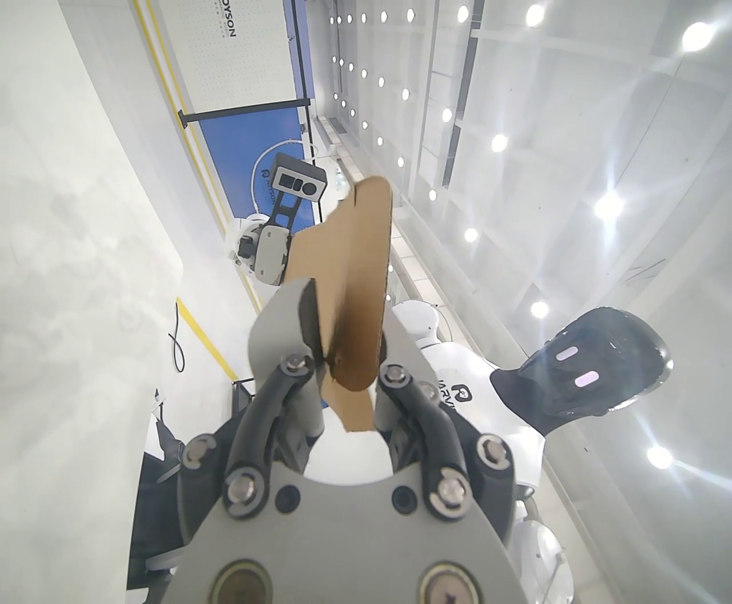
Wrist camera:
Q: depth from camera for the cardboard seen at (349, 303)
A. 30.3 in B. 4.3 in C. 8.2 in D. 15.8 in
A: B. 4.3 in
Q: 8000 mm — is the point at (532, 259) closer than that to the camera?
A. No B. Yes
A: B. Yes
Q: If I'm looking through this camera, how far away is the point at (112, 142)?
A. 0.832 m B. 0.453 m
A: B. 0.453 m
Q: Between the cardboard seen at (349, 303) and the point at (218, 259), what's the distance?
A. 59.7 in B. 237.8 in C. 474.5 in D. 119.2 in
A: D. 119.2 in
